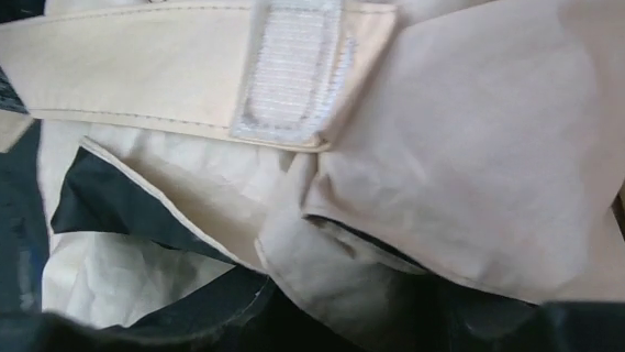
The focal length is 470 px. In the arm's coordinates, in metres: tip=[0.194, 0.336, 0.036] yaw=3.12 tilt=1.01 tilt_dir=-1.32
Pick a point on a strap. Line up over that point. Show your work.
Strap: pixel (232, 70)
Spot straight below the gripper: (365, 230)
Error right in the image ~ -0.002 m
Error up in the image ~ 0.036 m
Image right, in the arm's axes = (cos(yaw), sin(yaw)) = (cos(3.12), sin(3.12)) = (-1.000, 0.022)
Image up, in the arm's axes = (-sin(yaw), cos(yaw)) = (-0.022, -1.000)
Move = error right * image right + error up * image up = -0.002 * (-1.000, 0.022) + 0.036 * (-0.022, -1.000) = (0.001, -0.036) m
Target = tip + move = (0.194, 0.336) + (0.001, -0.036) = (0.195, 0.300) m
Length of the move = sqrt(0.001**2 + (-0.036)**2) = 0.036 m
Lined up before the move (within 0.02 m)? 0.036 >= 0.02, so no
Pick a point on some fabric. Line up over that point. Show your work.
Fabric: pixel (548, 77)
Spot straight below the gripper: (365, 230)
Error right in the image ~ 0.059 m
Error up in the image ~ 0.032 m
Image right, in the arm's axes = (cos(yaw), sin(yaw)) = (cos(3.12), sin(3.12)) = (-1.000, 0.022)
Image up, in the arm's axes = (-sin(yaw), cos(yaw)) = (-0.022, -1.000)
Move = error right * image right + error up * image up = 0.059 * (-1.000, 0.022) + 0.032 * (-0.022, -1.000) = (-0.060, -0.031) m
Target = tip + move = (0.194, 0.336) + (-0.060, -0.031) = (0.134, 0.305) m
Length of the move = sqrt((-0.060)**2 + (-0.031)**2) = 0.068 m
Lined up before the move (within 0.02 m)? 0.068 >= 0.02, so no
